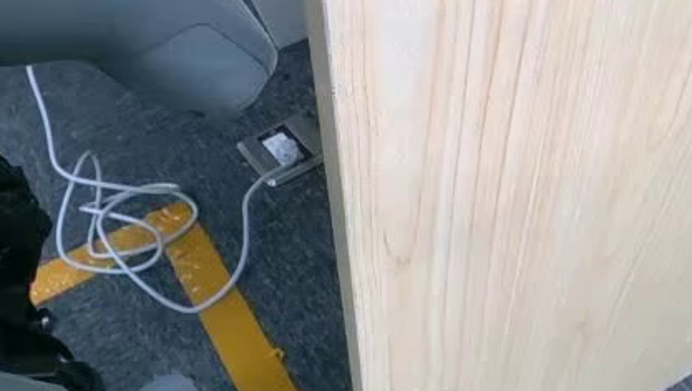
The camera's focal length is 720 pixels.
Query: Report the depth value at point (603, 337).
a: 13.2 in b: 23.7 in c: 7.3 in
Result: b
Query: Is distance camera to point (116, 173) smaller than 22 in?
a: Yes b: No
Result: b
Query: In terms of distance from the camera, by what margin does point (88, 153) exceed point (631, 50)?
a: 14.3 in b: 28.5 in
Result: b
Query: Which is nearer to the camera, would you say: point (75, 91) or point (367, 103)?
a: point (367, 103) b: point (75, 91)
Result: a
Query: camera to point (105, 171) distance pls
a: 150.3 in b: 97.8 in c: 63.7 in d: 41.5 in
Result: d
